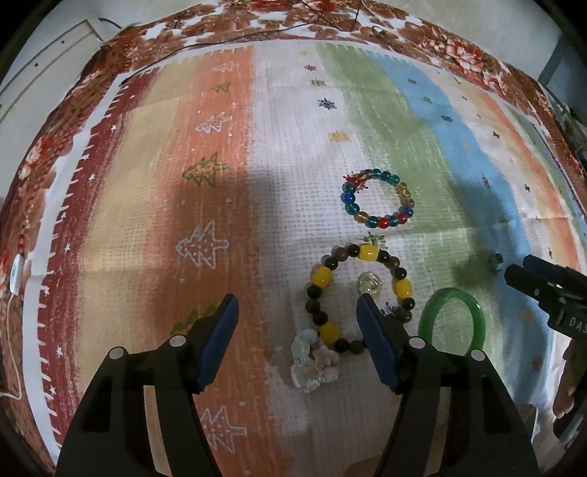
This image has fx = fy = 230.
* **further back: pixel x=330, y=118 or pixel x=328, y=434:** Pixel x=330, y=118
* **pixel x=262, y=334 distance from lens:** 13.7 cm
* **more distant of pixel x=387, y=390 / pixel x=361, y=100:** Pixel x=361, y=100
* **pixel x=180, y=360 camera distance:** 6.4 cm
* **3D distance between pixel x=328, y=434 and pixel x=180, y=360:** 11.6 cm
